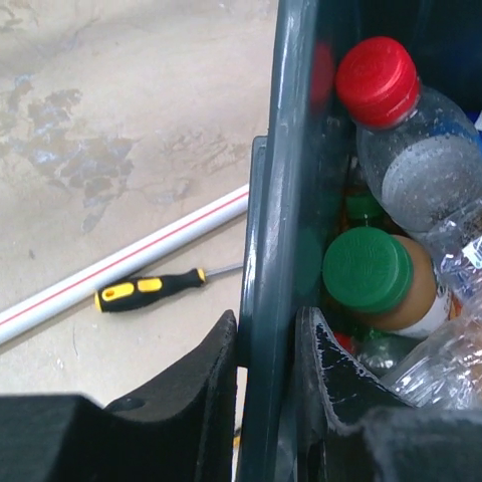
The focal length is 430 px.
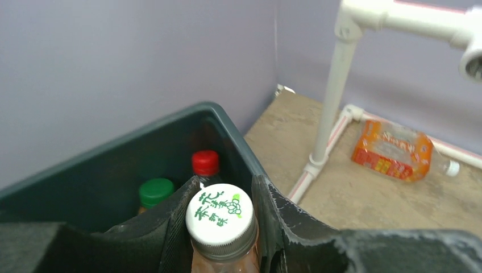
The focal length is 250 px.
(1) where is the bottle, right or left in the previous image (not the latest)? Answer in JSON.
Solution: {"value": "right"}
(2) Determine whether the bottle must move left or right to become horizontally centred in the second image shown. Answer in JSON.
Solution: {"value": "right"}
